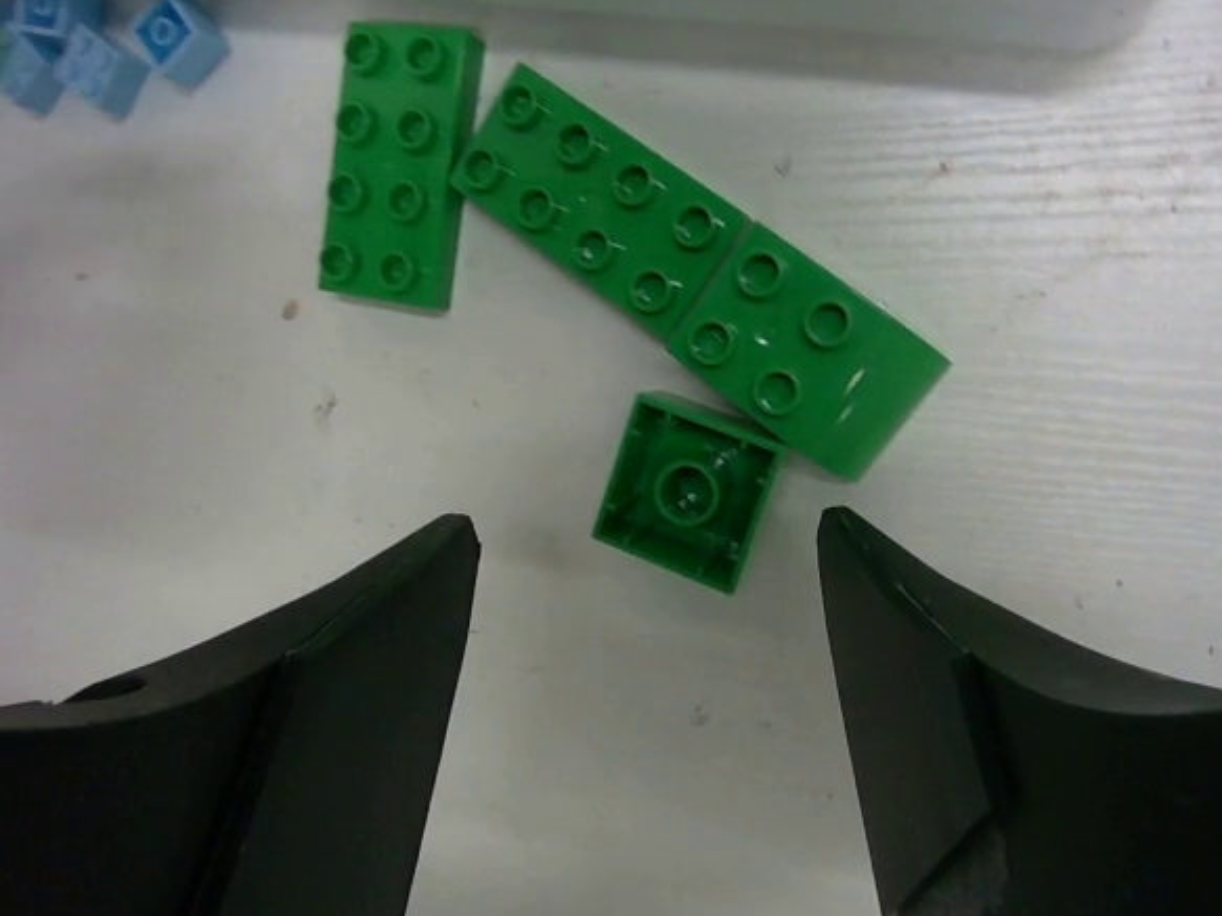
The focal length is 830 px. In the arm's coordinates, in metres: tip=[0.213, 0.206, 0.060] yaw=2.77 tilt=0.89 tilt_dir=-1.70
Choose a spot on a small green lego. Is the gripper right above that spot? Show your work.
Small green lego: pixel (696, 468)
Spot straight below the gripper: (673, 515)
Error right in the picture ≈ 0.005 m
Error up in the picture ≈ 0.009 m
Picture right, in the arm's axes = (cos(yaw), sin(yaw)) = (cos(2.77), sin(2.77)) = (-0.932, 0.363)
Picture up, in the arm's axes = (-sin(yaw), cos(yaw)) = (-0.363, -0.932)
Move = error right × picture right + error up × picture up = 0.005 × (-0.932, 0.363) + 0.009 × (-0.363, -0.932) = (-0.008, -0.007) m
Goal = tip + move = (0.213, 0.206) + (-0.008, -0.007) = (0.205, 0.199) m
Distance to move = √((-0.008)² + (-0.007)²) = 0.011 m
Lined up (within 0.02 m)? 0.011 < 0.02, so yes
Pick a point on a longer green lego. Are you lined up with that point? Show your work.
Longer green lego: pixel (556, 172)
Spot straight below the gripper: (673, 515)
Error right in the picture ≈ -0.027 m
Error up in the picture ≈ 0.073 m
Picture right, in the arm's axes = (cos(yaw), sin(yaw)) = (cos(2.77), sin(2.77)) = (-0.932, 0.363)
Picture up, in the arm's axes = (-sin(yaw), cos(yaw)) = (-0.363, -0.932)
Move = error right × picture right + error up × picture up = -0.027 × (-0.932, 0.363) + 0.073 × (-0.363, -0.932) = (-0.001, -0.078) m
Goal = tip + move = (0.213, 0.206) + (-0.001, -0.078) = (0.212, 0.128) m
Distance to move = √((-0.001)² + (-0.078)²) = 0.078 m
Lined up (within 0.02 m)? 0.078 ≥ 0.02, so no
